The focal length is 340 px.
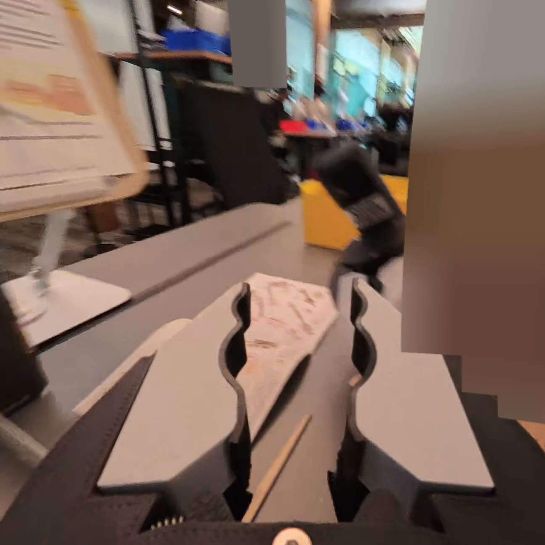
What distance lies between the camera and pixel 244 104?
124.4 cm

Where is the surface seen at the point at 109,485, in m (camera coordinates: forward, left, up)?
(0.061, 0.030, -0.040)

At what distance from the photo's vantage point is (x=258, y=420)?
0.794 ft

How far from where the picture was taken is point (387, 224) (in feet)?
1.072

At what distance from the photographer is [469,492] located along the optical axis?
0.054 meters

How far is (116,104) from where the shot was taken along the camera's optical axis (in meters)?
0.422

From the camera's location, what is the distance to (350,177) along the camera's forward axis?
28.9cm

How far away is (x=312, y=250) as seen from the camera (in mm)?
610

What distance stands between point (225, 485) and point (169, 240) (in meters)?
0.620

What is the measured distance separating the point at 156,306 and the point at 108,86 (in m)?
0.245

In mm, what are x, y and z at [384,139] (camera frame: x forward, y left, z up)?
(1160, -384, 431)

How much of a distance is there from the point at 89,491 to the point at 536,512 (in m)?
0.079

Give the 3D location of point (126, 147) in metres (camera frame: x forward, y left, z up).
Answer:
(0.416, 0.157, 0.134)

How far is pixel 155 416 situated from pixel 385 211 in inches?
11.33

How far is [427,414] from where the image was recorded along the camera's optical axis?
0.227 ft

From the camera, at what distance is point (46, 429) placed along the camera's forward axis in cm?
24.9
